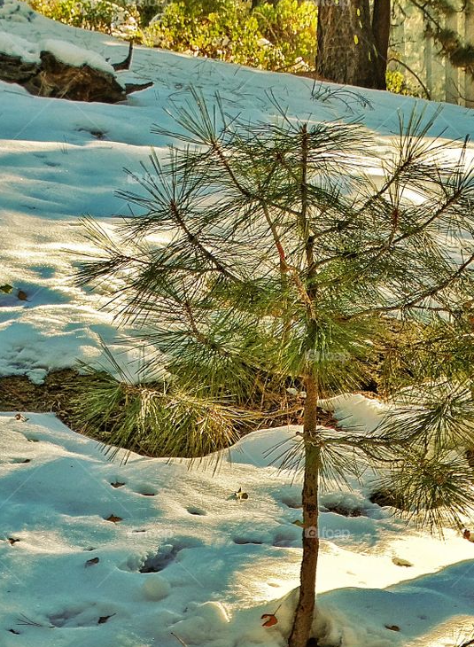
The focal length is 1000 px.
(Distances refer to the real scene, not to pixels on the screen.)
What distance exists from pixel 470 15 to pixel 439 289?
13607 millimetres

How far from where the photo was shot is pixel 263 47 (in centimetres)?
1199

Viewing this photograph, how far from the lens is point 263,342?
2762mm

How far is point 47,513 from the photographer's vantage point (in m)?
3.59

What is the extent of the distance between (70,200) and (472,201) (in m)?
4.04

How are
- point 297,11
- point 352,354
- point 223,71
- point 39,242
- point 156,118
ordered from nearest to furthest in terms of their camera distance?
point 352,354, point 39,242, point 156,118, point 223,71, point 297,11

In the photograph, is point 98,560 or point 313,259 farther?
point 98,560

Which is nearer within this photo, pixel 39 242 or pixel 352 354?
pixel 352 354

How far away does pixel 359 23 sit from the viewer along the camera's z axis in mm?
10759

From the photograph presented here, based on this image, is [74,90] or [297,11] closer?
[74,90]

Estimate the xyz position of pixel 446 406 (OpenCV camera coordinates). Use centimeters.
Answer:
(60, 24, 286)

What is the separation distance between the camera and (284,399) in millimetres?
3174

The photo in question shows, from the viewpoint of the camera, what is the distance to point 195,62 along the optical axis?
10.3 meters

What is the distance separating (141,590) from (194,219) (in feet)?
3.99

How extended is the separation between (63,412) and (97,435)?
0.67 ft

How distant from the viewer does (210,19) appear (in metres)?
11.7

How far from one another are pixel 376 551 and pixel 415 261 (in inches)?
49.7

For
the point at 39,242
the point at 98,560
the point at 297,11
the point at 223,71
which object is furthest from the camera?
the point at 297,11

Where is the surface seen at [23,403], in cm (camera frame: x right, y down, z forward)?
(-90, 34, 432)

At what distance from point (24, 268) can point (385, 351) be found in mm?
3030

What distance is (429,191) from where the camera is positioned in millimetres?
2876

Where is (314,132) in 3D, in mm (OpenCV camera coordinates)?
(216, -536, 2800)

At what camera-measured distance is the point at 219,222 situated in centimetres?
315
